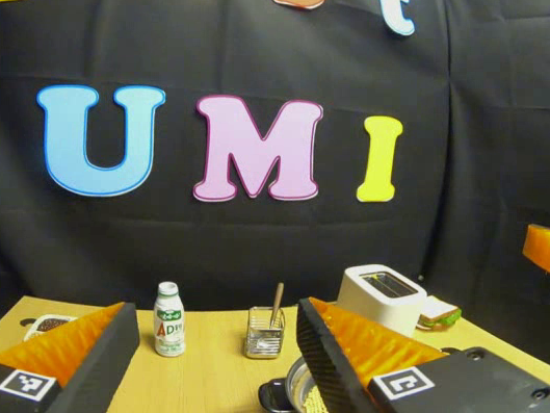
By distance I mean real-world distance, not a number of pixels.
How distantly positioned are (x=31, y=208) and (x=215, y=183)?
50.9 centimetres

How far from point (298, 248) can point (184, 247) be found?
0.339 metres

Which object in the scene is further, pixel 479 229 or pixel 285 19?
pixel 479 229

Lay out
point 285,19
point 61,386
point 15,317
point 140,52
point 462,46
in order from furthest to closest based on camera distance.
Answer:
1. point 462,46
2. point 285,19
3. point 140,52
4. point 15,317
5. point 61,386

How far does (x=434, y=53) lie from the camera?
1.044m

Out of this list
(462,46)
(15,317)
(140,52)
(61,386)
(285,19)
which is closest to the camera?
(61,386)

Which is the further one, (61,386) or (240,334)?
(240,334)

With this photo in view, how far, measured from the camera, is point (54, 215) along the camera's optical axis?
28.95 inches

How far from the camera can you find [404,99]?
1.029m

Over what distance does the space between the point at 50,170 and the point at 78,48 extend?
1.262 ft

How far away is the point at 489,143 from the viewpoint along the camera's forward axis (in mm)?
1000

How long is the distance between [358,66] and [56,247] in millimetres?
1079

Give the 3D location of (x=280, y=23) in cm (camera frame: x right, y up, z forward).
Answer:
(3.7, 60.5, 84.6)

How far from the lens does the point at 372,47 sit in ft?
3.139

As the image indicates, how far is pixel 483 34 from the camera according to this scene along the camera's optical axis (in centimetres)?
92.6

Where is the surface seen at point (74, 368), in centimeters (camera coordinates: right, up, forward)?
(-6.1, -6.5, 8.3)

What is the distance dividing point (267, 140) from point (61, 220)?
2.020 feet

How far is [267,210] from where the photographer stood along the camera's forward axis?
948mm

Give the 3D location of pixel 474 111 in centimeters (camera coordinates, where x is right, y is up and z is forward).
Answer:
(76.5, 35.0, 103.9)

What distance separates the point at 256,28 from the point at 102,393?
3.220ft

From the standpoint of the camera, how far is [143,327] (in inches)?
28.70

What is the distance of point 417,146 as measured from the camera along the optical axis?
1.086 m

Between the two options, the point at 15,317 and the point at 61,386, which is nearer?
the point at 61,386
